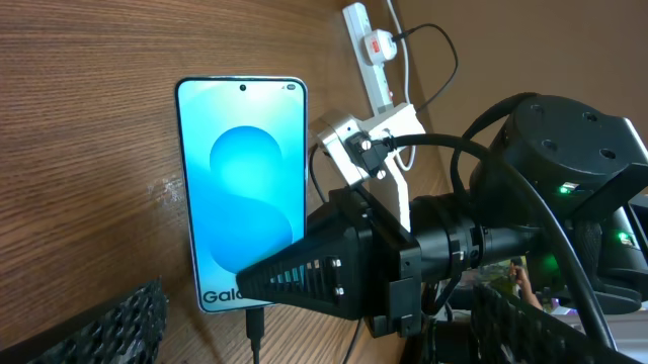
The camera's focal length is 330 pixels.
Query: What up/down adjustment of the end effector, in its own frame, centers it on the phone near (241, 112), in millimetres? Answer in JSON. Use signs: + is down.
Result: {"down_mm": -33}
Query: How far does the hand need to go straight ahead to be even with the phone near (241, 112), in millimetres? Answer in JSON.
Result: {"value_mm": 88}
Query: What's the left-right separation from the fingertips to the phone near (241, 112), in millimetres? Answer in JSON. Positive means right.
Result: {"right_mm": -40}
